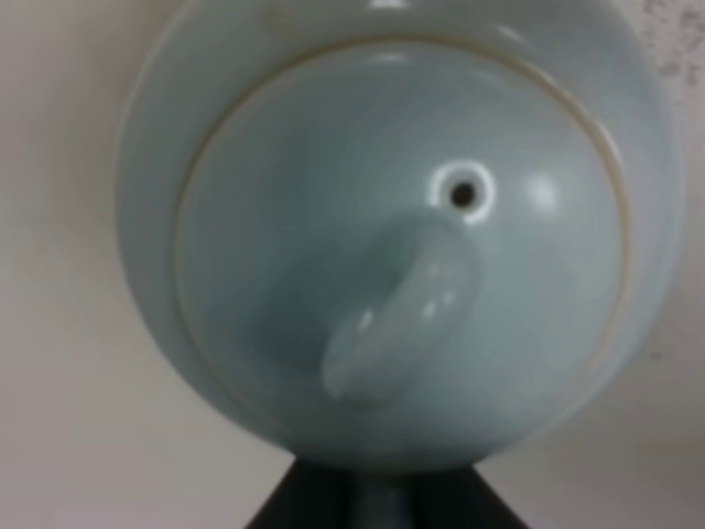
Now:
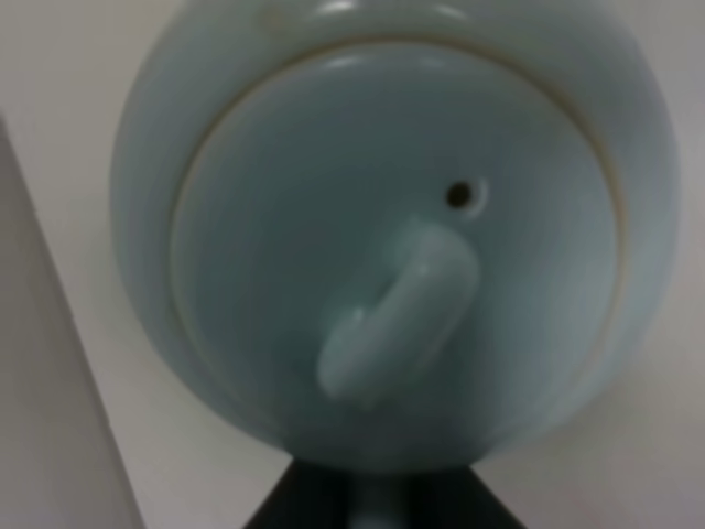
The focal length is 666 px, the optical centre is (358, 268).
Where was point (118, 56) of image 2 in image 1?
out of view
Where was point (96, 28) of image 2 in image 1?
out of view
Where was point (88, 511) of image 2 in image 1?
out of view
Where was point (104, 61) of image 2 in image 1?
out of view
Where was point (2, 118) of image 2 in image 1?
out of view
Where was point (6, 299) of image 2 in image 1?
out of view
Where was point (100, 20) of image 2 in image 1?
out of view
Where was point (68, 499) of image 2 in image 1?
out of view
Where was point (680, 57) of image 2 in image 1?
out of view
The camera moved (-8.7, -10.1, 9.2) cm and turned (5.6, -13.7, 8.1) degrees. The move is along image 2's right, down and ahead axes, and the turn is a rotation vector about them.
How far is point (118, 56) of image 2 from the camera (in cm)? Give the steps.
In image 1: out of view, so can't triangulate
Estimated depth: about 23.2 cm
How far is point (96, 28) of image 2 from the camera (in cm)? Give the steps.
In image 1: out of view, so can't triangulate
Estimated depth: about 23.2 cm
